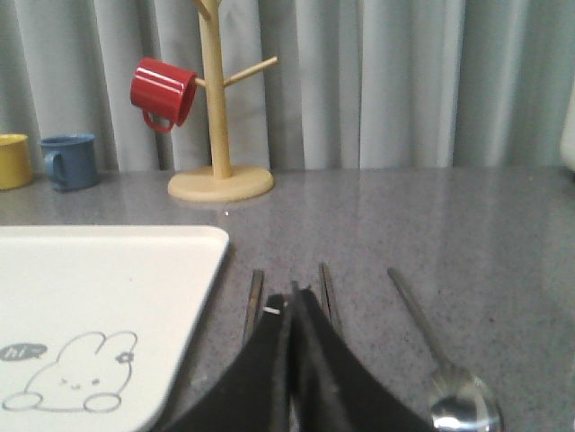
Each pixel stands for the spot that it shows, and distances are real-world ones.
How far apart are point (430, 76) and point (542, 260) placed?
1.168 feet

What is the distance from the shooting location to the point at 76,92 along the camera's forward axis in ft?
2.280

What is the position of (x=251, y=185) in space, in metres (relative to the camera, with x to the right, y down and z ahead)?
(-0.045, -0.027, 0.596)

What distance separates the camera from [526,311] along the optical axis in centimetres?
32.0

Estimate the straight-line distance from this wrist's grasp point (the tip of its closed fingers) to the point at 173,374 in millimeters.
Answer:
162

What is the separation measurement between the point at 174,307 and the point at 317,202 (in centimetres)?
27.3

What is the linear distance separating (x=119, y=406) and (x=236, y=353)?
2.92 inches

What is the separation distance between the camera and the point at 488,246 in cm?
42.5

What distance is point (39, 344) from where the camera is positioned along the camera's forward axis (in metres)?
0.299

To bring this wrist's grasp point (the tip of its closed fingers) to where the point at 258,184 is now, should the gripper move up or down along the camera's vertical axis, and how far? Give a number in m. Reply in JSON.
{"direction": "up", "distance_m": 0.060}

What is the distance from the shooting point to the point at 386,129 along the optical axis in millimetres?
676

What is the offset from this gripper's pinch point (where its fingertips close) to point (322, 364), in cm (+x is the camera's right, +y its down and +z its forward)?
(0.4, -0.4, -3.8)

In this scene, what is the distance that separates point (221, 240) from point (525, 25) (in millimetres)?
527

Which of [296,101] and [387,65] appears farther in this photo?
[296,101]

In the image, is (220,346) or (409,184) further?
(409,184)

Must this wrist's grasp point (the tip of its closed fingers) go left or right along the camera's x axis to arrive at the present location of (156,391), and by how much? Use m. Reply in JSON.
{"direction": "left", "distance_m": 0.076}

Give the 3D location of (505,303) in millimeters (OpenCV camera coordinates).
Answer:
(164, 73, 331)

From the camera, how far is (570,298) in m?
0.335

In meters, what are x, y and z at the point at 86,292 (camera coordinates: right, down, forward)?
(-0.161, 0.070, 0.363)

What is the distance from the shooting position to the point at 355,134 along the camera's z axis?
0.694 meters

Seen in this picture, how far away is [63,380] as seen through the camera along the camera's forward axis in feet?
0.870

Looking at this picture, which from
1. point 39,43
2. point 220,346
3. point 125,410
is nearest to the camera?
point 125,410

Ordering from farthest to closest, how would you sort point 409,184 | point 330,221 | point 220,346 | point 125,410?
point 409,184 > point 330,221 > point 220,346 > point 125,410

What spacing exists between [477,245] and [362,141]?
0.303 meters

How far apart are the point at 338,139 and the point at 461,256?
34.4cm

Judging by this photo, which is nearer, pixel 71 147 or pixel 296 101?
pixel 71 147

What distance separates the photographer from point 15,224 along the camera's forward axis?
1.702 ft
